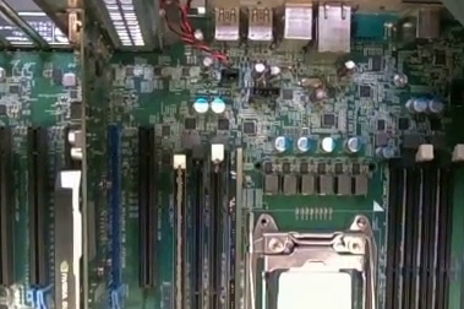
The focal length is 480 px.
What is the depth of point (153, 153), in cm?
27.0
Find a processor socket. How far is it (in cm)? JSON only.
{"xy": [311, 277], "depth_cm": 27.5}
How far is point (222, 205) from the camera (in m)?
0.274
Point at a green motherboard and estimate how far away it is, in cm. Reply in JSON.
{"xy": [197, 153], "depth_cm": 25.9}
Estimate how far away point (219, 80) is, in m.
0.273
